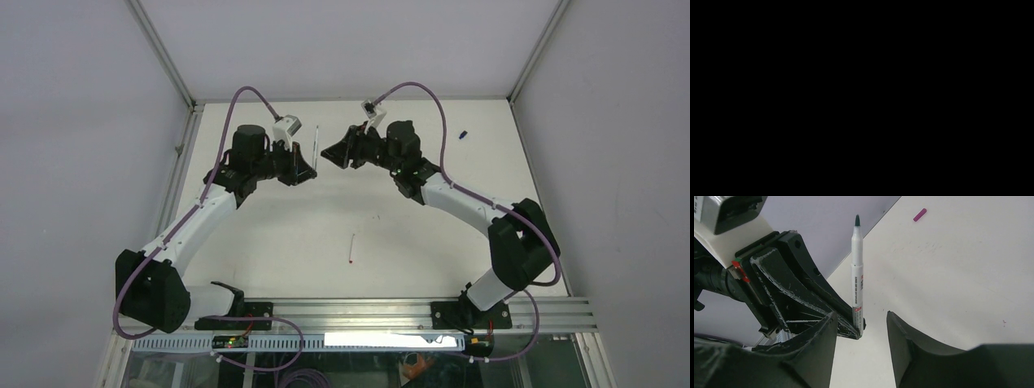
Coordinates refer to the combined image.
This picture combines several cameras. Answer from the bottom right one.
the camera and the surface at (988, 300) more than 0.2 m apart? Yep
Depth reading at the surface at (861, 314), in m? 0.173 m from the camera.
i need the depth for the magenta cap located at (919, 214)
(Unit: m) It's 0.493 m away.
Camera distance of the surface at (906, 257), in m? Approximately 0.460 m.
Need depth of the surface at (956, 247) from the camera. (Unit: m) About 0.386 m from the camera.
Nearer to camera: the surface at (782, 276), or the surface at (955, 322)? the surface at (782, 276)
